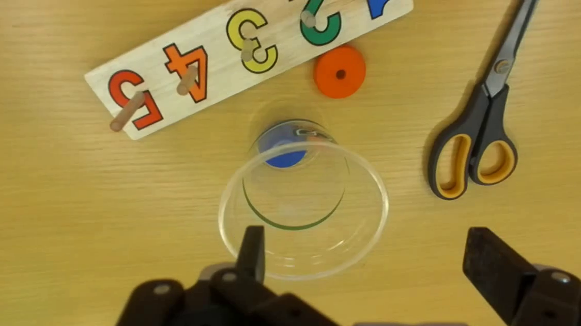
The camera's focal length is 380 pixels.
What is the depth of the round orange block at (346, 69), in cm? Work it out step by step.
Physical size ≈ 3.7 cm
Edges: (315, 84), (364, 62)
Size in the image = sqrt((364 - 315)^2 + (84 - 62)^2) = 54 px
Distance = focal length * physical size / size in the image = 380 * 3.7 / 54 = 26.0 cm
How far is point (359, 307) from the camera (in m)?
0.429
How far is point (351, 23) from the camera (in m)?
0.249
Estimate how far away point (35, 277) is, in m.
0.361
